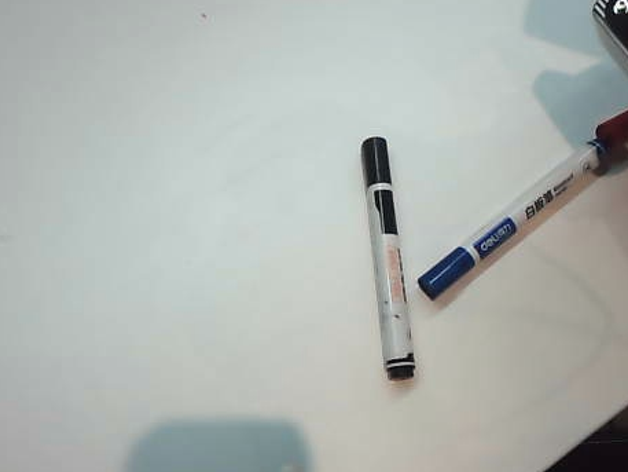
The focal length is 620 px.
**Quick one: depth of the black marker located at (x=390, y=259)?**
13.8 in

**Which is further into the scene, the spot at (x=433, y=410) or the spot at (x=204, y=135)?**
The spot at (x=204, y=135)

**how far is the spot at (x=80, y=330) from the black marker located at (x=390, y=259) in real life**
7.0 in

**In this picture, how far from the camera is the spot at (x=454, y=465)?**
12.5 in

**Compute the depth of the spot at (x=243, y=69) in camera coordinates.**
16.3 in

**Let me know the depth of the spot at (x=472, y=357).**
13.3 in

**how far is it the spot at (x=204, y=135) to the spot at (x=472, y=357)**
8.3 in

